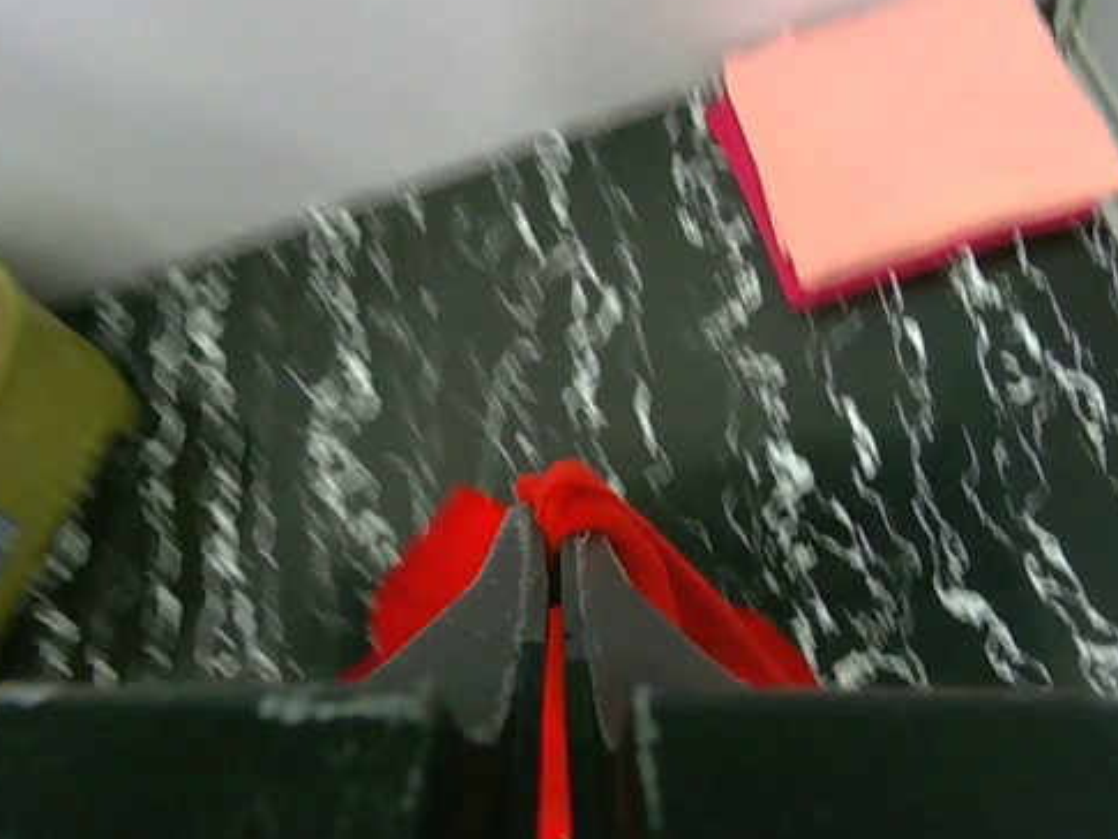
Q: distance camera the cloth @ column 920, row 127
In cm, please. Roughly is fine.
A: 65
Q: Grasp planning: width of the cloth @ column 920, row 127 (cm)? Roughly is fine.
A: 23
